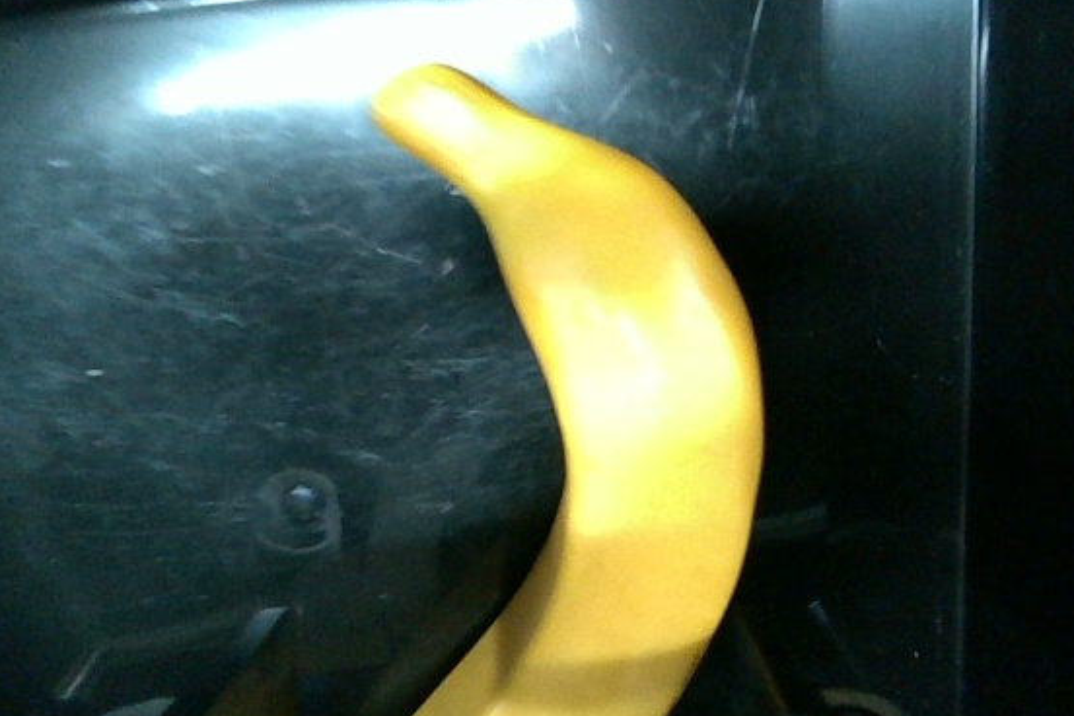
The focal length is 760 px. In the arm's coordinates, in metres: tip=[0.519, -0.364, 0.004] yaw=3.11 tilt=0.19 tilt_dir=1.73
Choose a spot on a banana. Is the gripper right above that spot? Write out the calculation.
Banana: pixel (621, 286)
Spot straight below the gripper: (517, 624)
Gap right in the image ≈ 0.021 m
Gap up in the image ≈ 0.079 m
Image right, in the arm's axes = (cos(yaw), sin(yaw)) = (cos(3.11), sin(3.11)) = (-1.000, 0.032)
Image up, in the arm's axes = (-sin(yaw), cos(yaw)) = (-0.032, -1.000)
Move = gap right × image right + gap up × image up = 0.021 × (-1.000, 0.032) + 0.079 × (-0.032, -1.000) = (-0.024, -0.078) m
Target = tip + move = (0.519, -0.364) + (-0.024, -0.078) = (0.495, -0.442) m
Length of the move = √((-0.024)² + (-0.078)²) = 0.082 m
Lined up (within 0.02 m)? 0.082 ≥ 0.02, so no
